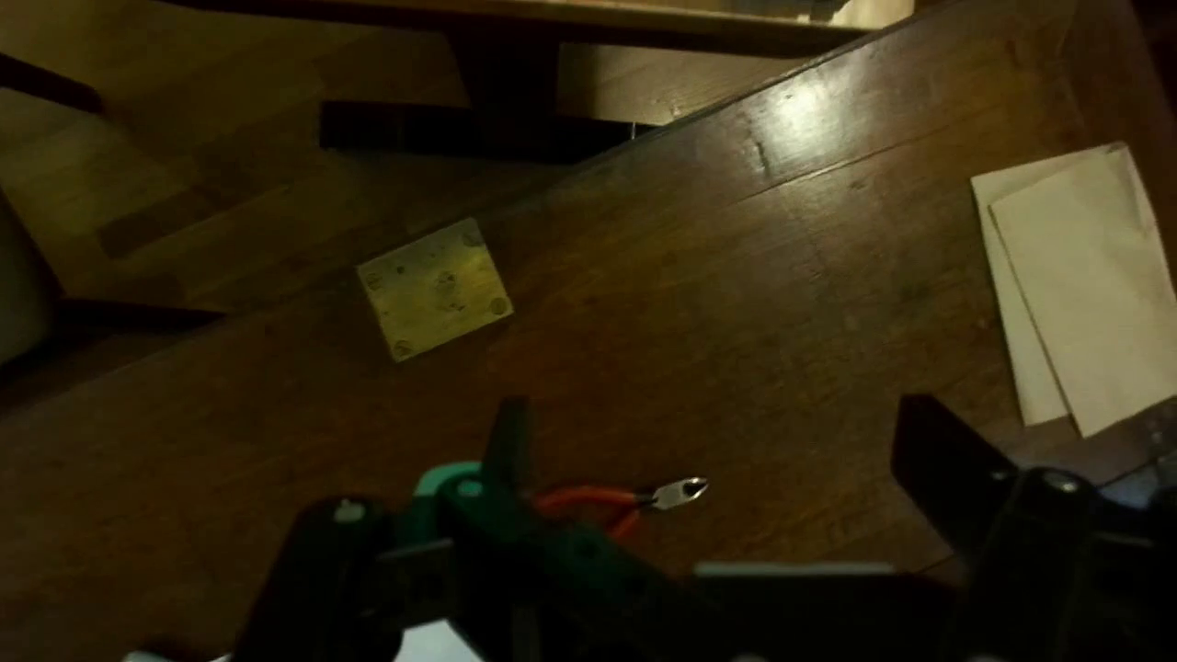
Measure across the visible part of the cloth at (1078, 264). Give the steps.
Actual size ≈ 18.8 cm
Endpoints: (1055, 157), (1114, 424)
Apparent size = √((1114 − 1055)² + (424 − 157)²) = 273 px
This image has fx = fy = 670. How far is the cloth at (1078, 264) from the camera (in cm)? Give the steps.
Distance from the camera = focal length × actual size ÷ apparent size = 670 × 18.8 ÷ 273 = 46.1 cm
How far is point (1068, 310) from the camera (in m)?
0.456
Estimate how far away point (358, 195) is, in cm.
117.6
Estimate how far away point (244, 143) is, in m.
1.162
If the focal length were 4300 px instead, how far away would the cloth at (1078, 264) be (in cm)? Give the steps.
Distance from the camera = focal length × actual size ÷ apparent size = 4300 × 18.8 ÷ 273 = 296.1 cm
